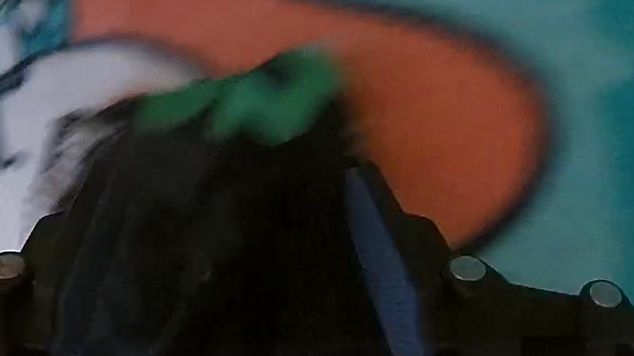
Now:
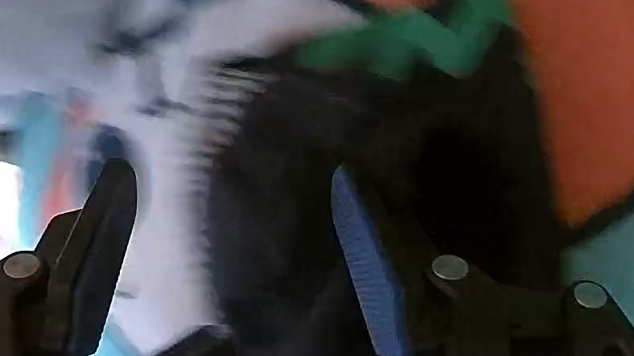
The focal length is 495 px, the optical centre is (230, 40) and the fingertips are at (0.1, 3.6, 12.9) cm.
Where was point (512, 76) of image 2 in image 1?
[343, 138]
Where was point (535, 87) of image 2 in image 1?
[365, 148]
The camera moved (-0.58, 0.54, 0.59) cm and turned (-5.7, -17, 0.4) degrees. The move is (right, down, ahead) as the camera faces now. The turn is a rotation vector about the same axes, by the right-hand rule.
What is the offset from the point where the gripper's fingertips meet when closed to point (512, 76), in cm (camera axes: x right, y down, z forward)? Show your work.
Same point in image 1: (343, 138)
Lens distortion: too large to triangulate
Estimated depth ~ 14.6 cm
Right of the camera ~ 9.4 cm
Down from the camera ~ 1.2 cm
Offset = (right, down, depth) - fingertips = (9.4, 1.2, 14.6) - (0.1, 3.6, 12.9) = (9.3, -2.4, 1.7) cm
Between the fingers? no
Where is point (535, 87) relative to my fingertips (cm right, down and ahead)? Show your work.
Same point in image 1: (365, 148)
Lens distortion: too large to triangulate
Estimated depth ~ 14.6 cm
Right of the camera ~ 10.5 cm
Down from the camera ~ 1.6 cm
Offset = (right, down, depth) - fingertips = (10.5, 1.6, 14.6) - (0.1, 3.6, 12.9) = (10.4, -2.0, 1.7) cm
Between the fingers? no
